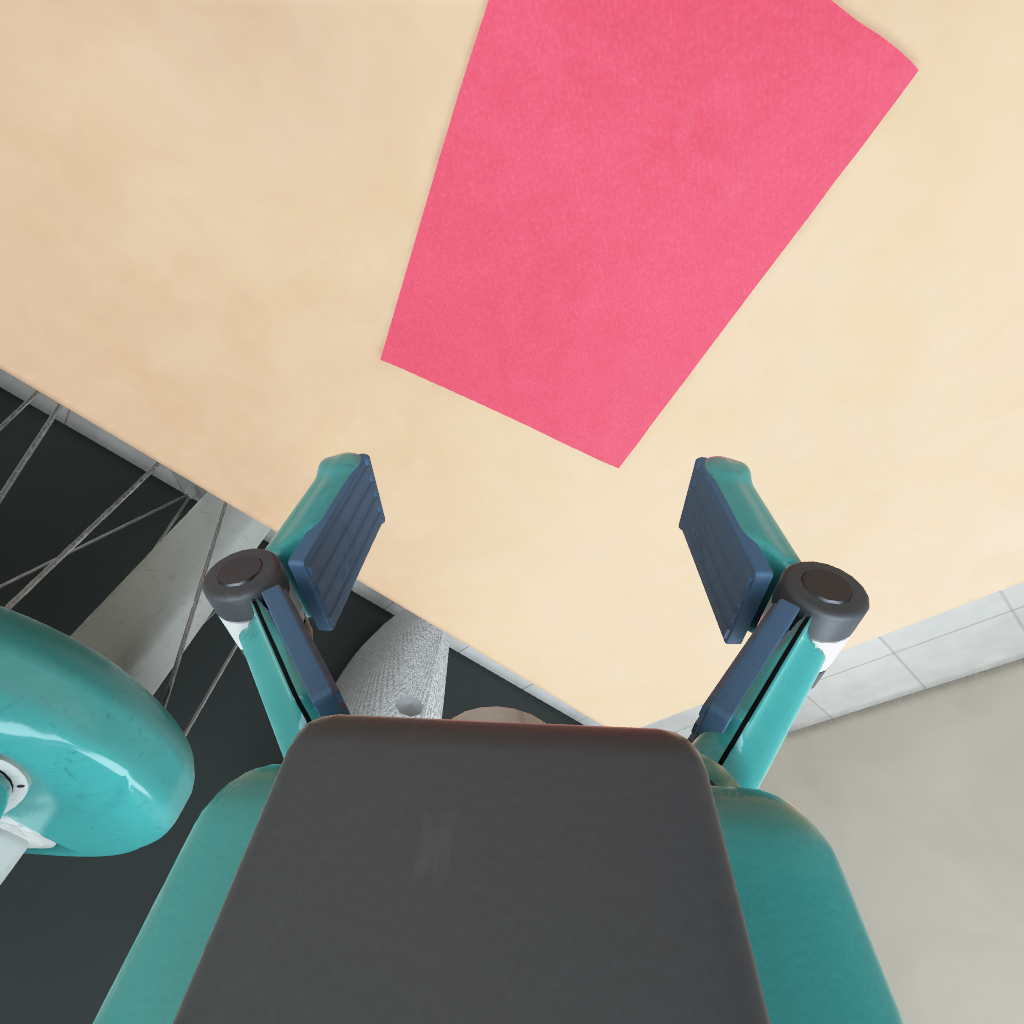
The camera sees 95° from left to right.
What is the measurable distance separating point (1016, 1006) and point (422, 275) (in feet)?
7.700

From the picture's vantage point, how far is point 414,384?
34.4cm

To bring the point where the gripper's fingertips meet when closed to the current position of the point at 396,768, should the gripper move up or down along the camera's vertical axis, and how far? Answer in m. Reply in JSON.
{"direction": "down", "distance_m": 0.023}

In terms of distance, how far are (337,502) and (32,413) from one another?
173.3 cm

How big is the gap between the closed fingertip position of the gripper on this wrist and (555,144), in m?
0.225

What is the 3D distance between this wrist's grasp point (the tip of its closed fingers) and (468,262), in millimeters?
217

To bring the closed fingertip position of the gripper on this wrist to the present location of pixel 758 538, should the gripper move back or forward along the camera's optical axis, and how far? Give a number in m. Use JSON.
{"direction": "back", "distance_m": 0.036}

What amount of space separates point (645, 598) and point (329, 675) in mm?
431

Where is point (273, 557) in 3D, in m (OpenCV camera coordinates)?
(-0.051, 0.010, 0.099)

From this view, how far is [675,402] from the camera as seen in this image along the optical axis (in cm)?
34.0

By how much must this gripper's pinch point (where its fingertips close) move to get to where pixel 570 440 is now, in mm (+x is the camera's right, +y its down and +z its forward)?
(40, -50, 227)

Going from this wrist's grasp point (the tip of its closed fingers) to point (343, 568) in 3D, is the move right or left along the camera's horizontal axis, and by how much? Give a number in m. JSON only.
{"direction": "left", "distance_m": 0.047}

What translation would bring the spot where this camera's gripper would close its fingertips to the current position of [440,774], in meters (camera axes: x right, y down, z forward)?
(-0.010, 0.023, -0.104)

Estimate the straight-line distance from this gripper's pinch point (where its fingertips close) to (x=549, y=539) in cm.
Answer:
29.8

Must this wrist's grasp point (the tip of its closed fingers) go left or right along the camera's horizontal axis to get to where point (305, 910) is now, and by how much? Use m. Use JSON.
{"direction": "left", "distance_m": 0.017}

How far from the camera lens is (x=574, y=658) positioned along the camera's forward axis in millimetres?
545

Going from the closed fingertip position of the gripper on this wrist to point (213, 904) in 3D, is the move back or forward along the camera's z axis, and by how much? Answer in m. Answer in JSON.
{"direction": "back", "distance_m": 0.092}

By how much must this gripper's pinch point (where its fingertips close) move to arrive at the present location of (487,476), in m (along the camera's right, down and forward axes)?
(-0.025, -0.024, 0.255)

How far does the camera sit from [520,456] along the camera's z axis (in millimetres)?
377

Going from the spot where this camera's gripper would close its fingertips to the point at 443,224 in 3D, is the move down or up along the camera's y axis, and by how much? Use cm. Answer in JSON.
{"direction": "up", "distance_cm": 16.5}
